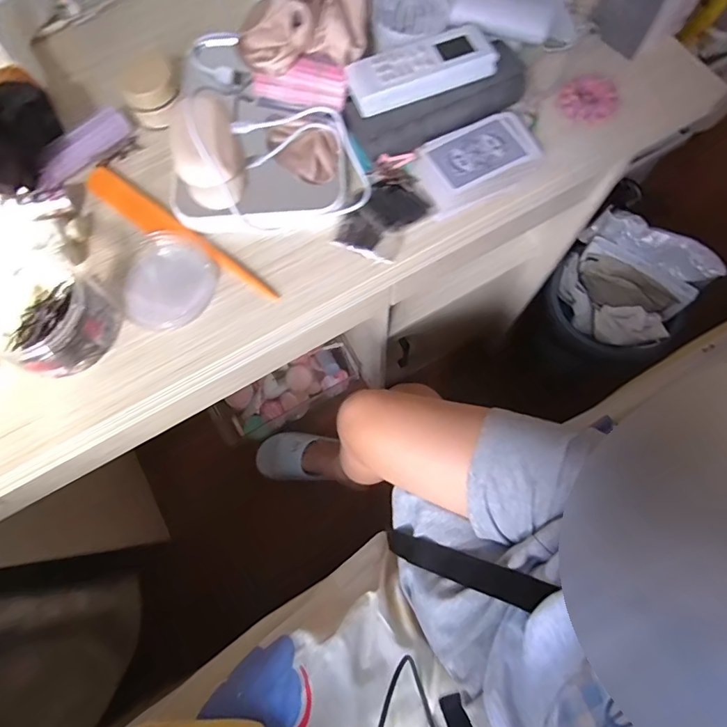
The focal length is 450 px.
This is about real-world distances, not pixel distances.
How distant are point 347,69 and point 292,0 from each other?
71mm

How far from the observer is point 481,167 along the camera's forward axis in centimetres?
39.0

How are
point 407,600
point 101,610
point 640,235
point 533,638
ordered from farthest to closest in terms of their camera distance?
point 640,235 → point 101,610 → point 407,600 → point 533,638

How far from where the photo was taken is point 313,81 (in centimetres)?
40.7

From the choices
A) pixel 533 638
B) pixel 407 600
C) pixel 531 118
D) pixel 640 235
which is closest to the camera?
pixel 533 638

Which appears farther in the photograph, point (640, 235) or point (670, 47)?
point (640, 235)

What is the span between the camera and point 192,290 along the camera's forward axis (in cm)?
37.9

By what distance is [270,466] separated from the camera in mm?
971

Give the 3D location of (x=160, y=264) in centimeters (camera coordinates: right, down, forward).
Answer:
(-17.3, -8.4, 38.7)

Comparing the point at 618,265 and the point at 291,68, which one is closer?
the point at 291,68

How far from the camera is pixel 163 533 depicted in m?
0.984

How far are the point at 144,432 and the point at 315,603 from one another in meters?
0.330

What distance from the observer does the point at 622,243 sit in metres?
0.847

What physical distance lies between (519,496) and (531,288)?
0.483 metres

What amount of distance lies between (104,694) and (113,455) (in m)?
0.559

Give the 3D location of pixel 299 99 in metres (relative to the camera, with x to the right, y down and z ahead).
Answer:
(-0.059, -0.241, 0.416)

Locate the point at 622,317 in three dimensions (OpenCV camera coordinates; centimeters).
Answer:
(48.7, -8.7, 85.5)

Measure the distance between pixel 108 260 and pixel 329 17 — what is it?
0.885ft

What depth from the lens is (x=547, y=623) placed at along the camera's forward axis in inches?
14.71

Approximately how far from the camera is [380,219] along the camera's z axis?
1.282 ft

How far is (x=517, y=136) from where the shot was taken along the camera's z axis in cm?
40.1

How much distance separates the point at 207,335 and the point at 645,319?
0.809 meters

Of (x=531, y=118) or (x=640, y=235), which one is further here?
(x=640, y=235)
